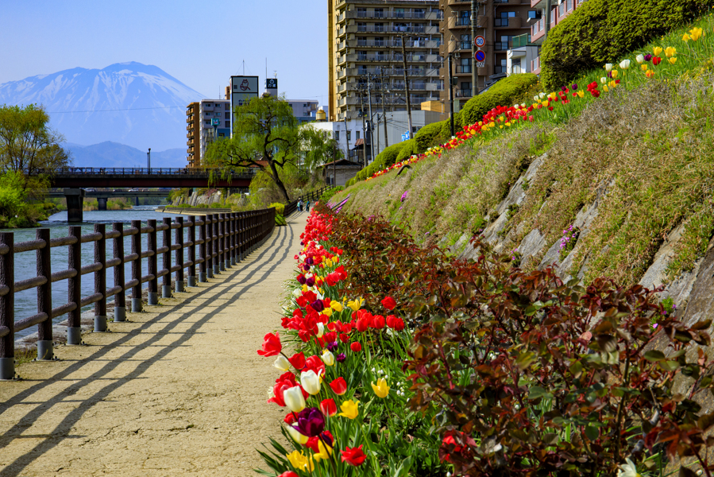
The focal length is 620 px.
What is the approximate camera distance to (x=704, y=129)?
14.2 ft

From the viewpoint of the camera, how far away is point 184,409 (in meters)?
4.38

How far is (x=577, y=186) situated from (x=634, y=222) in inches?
61.2

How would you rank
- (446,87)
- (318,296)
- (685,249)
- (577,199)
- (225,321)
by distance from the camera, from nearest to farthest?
(685,249) → (318,296) → (577,199) → (225,321) → (446,87)

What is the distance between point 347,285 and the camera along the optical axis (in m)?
5.56

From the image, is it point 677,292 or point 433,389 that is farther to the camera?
point 677,292

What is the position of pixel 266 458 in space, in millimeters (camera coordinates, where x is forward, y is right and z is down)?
(2782, -406, 985)

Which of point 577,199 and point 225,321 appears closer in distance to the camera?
point 577,199

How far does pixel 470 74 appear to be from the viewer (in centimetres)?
7888

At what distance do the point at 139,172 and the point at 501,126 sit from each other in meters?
72.9

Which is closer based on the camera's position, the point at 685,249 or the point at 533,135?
the point at 685,249

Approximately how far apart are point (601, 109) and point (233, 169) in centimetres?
6072

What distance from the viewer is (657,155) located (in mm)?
4557

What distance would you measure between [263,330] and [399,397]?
162 inches

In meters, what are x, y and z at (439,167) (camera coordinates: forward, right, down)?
(11.95, 1.58, -1.36)

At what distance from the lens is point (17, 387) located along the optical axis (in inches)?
196

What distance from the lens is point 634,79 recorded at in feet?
24.6

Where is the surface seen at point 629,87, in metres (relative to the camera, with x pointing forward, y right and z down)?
(6.95, 3.04, -1.68)

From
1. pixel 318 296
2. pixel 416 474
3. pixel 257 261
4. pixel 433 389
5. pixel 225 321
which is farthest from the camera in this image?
pixel 257 261

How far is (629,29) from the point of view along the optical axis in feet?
35.1

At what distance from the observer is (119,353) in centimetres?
624

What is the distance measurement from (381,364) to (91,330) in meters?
4.99

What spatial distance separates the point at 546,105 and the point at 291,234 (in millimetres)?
22715
